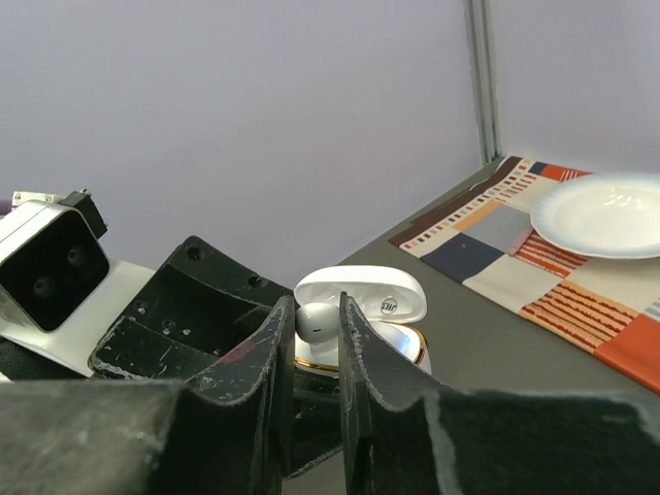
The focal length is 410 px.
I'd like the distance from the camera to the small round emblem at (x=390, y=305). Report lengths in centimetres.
15.2
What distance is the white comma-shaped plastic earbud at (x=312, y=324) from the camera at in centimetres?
14.3
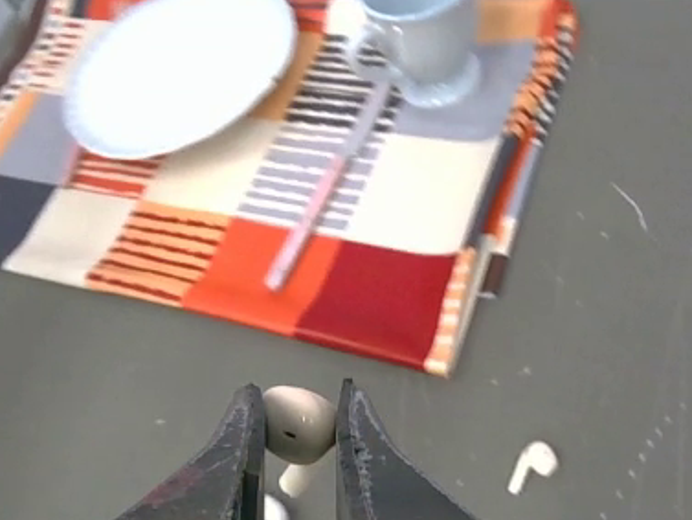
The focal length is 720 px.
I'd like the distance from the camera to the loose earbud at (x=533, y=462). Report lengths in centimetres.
38.9
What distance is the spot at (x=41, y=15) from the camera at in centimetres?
77.2
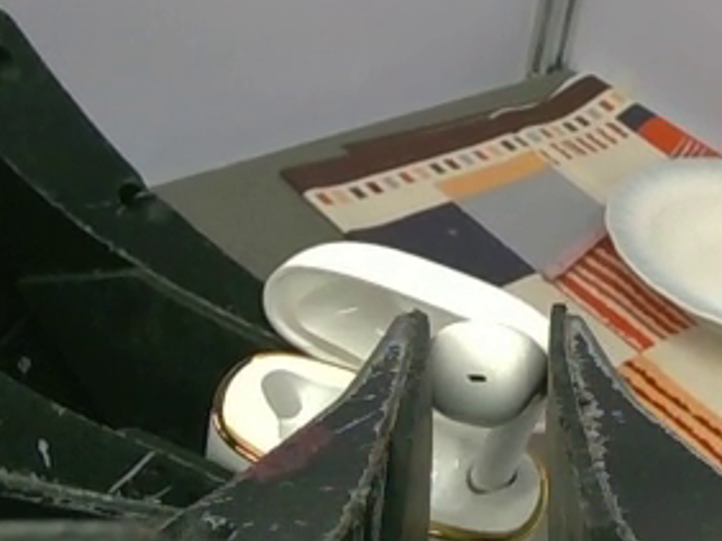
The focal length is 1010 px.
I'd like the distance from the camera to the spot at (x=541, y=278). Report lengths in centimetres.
64.4
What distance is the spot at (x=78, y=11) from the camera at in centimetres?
64.6
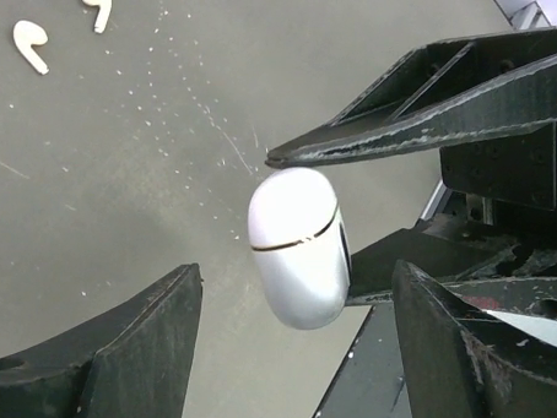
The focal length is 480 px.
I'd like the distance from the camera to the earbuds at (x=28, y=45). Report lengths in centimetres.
29.9
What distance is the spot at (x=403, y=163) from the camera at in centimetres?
45.8
